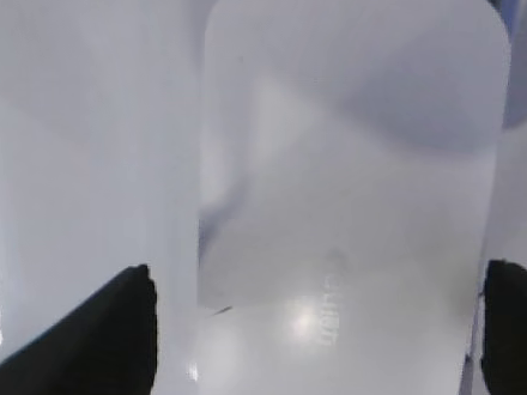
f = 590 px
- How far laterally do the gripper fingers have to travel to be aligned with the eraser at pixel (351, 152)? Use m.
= 0.008 right
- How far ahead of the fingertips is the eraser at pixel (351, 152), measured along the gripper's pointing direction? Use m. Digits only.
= 0.014
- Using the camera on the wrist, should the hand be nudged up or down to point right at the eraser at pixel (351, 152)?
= up
